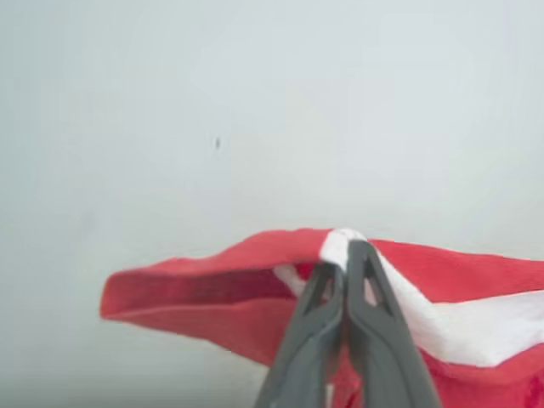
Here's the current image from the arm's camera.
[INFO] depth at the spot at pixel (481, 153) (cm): 43.9
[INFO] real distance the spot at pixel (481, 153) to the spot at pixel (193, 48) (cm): 31.7
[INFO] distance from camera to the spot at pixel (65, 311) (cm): 39.9
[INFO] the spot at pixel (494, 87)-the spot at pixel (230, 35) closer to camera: spot at pixel (230, 35)
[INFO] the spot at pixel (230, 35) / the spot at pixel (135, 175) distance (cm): 13.3
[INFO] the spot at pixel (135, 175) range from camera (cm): 35.4
